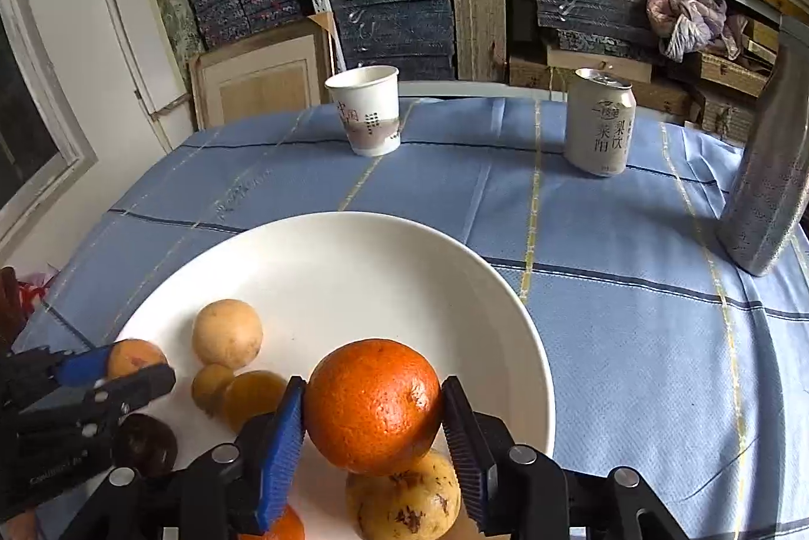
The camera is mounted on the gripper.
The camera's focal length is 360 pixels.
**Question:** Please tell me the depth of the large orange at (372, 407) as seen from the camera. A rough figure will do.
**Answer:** Around 10 centimetres

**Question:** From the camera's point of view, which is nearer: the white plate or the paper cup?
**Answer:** The white plate

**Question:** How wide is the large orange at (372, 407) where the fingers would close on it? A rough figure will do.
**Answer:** Around 4 centimetres

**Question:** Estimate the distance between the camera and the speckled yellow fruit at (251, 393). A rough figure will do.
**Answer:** Around 15 centimetres

